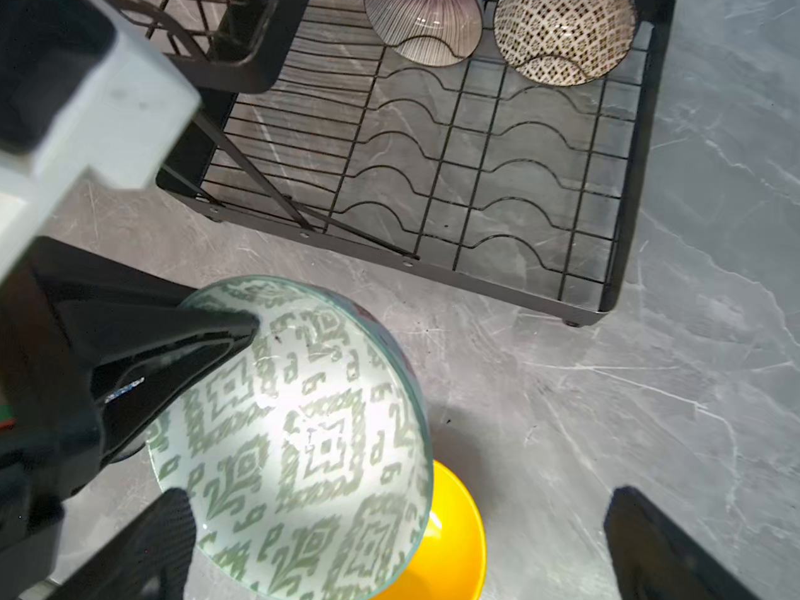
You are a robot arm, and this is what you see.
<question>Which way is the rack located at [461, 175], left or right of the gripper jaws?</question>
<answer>right</answer>
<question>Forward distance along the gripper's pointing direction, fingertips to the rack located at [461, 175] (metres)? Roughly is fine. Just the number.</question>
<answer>0.34</answer>
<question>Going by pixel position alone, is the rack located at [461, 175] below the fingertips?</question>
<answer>no</answer>
